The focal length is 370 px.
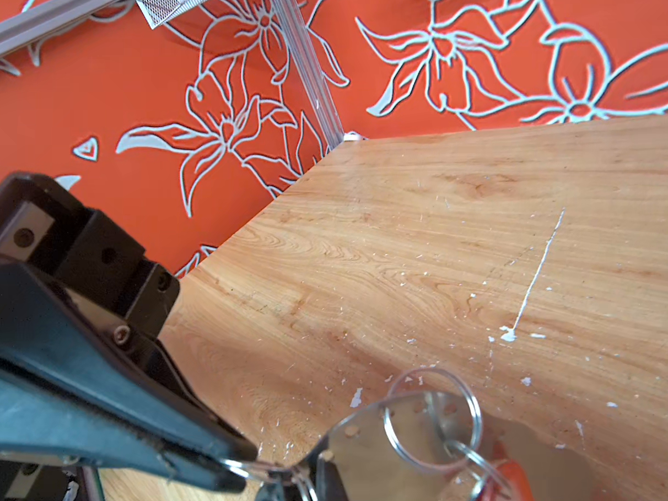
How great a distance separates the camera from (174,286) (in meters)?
0.155

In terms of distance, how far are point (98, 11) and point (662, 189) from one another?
0.810m

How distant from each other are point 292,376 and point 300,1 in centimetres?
73.3

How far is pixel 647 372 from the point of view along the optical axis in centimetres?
26.4

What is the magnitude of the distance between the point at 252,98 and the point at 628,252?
27.85 inches

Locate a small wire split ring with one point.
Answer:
(265, 470)

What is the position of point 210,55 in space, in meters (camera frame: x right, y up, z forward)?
(-0.248, 0.358, 0.740)

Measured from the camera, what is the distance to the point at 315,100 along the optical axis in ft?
2.969

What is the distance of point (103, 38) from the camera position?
619 mm

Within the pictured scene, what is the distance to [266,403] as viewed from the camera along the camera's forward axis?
370 millimetres

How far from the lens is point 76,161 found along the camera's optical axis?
2.001 ft

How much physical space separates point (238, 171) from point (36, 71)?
1.213 ft

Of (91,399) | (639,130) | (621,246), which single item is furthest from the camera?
(639,130)

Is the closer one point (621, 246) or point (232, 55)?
point (621, 246)

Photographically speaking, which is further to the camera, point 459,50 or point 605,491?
point 459,50

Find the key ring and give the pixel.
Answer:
[477,419]

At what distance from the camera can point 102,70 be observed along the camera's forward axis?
62.2 cm

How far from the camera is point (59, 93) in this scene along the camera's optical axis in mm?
587

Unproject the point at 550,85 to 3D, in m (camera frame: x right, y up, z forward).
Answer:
(0.312, 0.221, 0.581)
